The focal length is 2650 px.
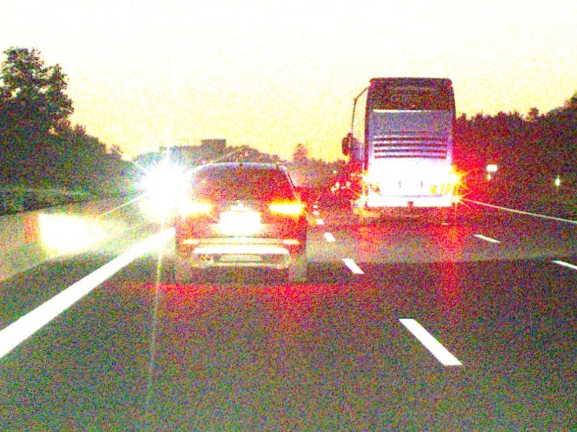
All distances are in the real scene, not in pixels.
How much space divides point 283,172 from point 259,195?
459mm

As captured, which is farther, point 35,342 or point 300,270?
point 300,270

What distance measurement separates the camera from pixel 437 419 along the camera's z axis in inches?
650

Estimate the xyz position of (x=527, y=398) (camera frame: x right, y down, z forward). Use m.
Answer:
(1.62, 1.23, 17.99)

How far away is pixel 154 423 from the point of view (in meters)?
16.2

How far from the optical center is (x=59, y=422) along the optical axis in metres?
16.1

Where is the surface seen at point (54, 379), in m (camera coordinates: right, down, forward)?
(-1.68, 1.17, 19.03)

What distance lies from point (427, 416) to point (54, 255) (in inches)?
937

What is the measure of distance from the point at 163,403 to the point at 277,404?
29.7 inches

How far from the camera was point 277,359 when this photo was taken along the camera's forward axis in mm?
21412

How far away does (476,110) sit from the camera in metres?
71.3

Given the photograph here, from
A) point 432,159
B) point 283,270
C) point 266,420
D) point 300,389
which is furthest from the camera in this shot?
point 432,159

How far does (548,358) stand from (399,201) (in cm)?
4969

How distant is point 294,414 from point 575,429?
6.30ft

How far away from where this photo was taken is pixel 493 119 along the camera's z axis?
70906mm

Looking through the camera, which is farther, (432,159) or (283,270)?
(432,159)

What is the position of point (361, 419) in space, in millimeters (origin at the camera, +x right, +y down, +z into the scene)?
(455, 1259, 16477)

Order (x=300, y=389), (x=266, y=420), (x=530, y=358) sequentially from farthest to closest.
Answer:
(x=530, y=358)
(x=300, y=389)
(x=266, y=420)

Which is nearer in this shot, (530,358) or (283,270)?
(530,358)

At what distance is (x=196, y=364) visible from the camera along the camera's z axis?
68.4 feet

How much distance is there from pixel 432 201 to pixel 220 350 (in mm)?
49229

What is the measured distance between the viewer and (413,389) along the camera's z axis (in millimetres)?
18704

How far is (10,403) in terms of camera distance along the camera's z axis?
1732 cm
